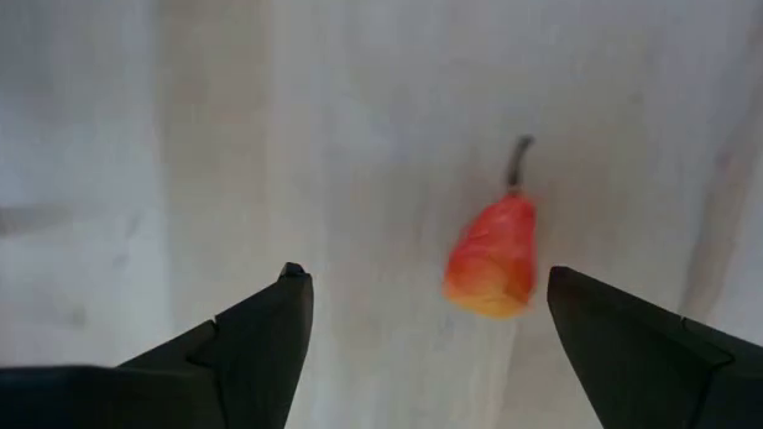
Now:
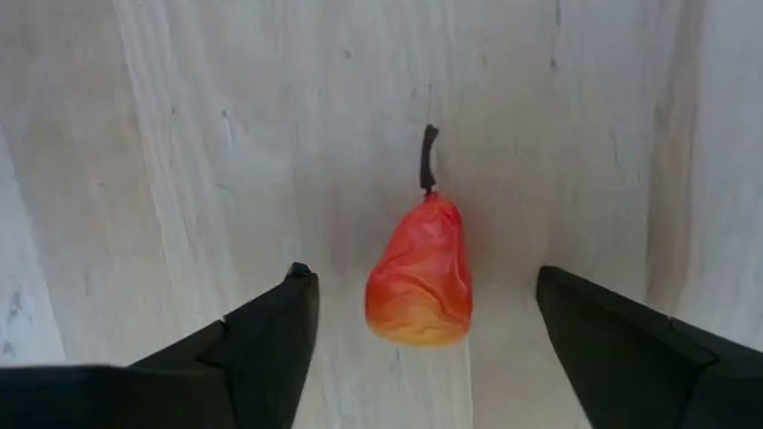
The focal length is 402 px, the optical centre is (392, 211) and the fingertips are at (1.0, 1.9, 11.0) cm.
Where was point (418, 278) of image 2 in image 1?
[491, 258]
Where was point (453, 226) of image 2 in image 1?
[530, 219]
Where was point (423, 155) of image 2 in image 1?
[513, 157]
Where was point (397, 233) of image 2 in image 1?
[479, 219]
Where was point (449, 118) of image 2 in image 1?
[541, 129]
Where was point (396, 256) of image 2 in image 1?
[476, 238]
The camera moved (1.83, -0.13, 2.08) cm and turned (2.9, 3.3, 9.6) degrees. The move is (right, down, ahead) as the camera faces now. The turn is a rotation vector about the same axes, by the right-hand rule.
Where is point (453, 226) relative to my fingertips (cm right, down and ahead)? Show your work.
In image 1: (530, 219)
Lens distortion: small
With the camera's turn undone = (530, 219) rotated by (-2.9, -3.3, -9.6) degrees = (506, 218)
Disparity in x = 506 - 453 = 53 px
Pixels from centre = 506 - 392 = 114 px
Depth = (focal length * move right - pixels from centre * move ahead) / disparity = (402 * 1.83 - 114 * 2.08) / 53 = (735.66 - 237.12) / 53 = 498.54 / 53 = 9.4 cm
Right of the camera = (x - centre x) * depth / focal length = (453 - 392) * 9.4 / 402 = 1.4 cm
Down from the camera = (y - centre y) * depth / focal length = (226 - 211) * 9.4 / 402 = 0.4 cm
Offset = (right, down, depth) - fingertips = (1.4, 0.4, 9.4) - (1.0, 1.9, 11.0) = (0.4, -1.5, -1.6) cm
Between the fingers? no
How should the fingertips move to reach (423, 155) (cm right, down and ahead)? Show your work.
In image 1: (513, 157)
Lens distortion: small
With the camera's turn undone = (513, 157) rotated by (-2.9, -3.3, -9.6) degrees = (479, 161)
Disparity in x = 479 - 423 = 56 px
Pixels from centre = 479 - 392 = 87 px
Depth = (focal length * move right - pixels from centre * move ahead) / disparity = (402 * 1.83 - 87 * 2.08) / 56 = (735.66 - 180.96) / 56 = 554.7 / 56 = 9.9 cm
Right of the camera = (x - centre x) * depth / focal length = (423 - 392) * 9.9 / 402 = 0.8 cm
Down from the camera = (y - centre y) * depth / focal length = (155 - 211) * 9.9 / 402 = -1.4 cm
Offset = (right, down, depth) - fingertips = (0.8, -1.4, 9.9) - (1.0, 1.9, 11.0) = (-0.2, -3.3, -1.1) cm
Between the fingers? no
